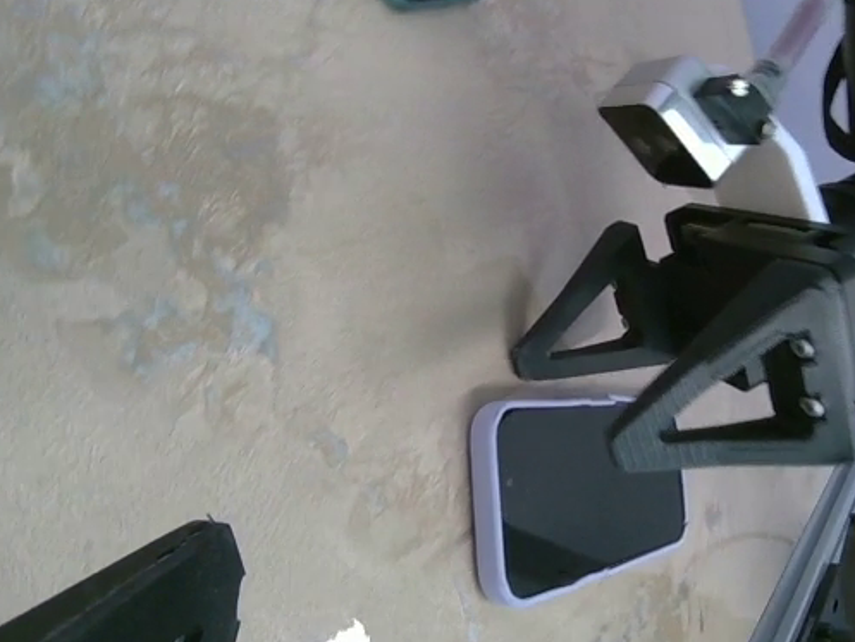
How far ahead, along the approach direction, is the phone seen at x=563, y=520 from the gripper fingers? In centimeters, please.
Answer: Approximately 13.8cm.
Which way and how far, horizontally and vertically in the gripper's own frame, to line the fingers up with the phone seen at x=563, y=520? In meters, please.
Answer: It's 0.011m to the right and 0.117m down.
